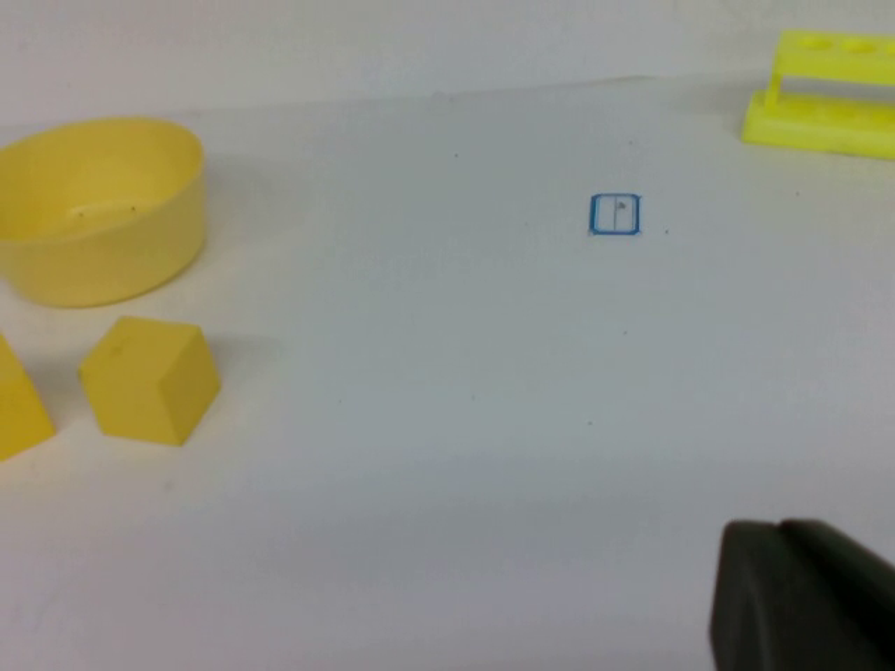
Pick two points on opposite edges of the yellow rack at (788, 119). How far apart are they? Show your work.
True size ~ 7.0 cm
Edge pixels: (818, 150), (825, 33)
Size in the image = sqrt((825 - 818)**2 + (150 - 33)**2) = 117 px
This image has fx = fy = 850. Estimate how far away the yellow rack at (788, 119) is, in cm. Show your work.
Depth = focal length * true size / size in the image = 850 * 7.0 / 117 = 50.9 cm
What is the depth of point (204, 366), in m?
0.37
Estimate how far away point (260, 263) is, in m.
0.46
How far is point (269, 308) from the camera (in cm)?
43.0
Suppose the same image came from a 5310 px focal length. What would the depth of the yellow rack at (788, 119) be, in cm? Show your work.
Depth = focal length * true size / size in the image = 5310 * 7.0 / 117 = 317.7 cm
